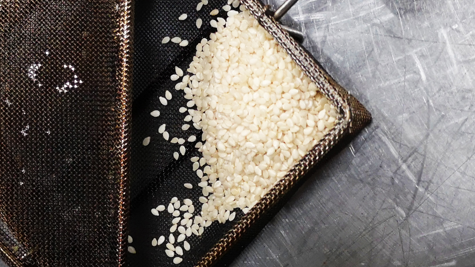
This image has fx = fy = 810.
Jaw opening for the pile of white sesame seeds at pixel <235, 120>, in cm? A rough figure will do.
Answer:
around 5 cm
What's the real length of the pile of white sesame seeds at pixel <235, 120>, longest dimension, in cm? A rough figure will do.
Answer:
around 8 cm
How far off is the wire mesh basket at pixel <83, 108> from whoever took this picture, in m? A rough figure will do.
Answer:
around 0.26 m
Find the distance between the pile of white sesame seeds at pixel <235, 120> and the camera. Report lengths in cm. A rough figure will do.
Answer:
around 26 cm
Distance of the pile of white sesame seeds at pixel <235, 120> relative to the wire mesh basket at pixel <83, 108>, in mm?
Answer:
around 49 mm
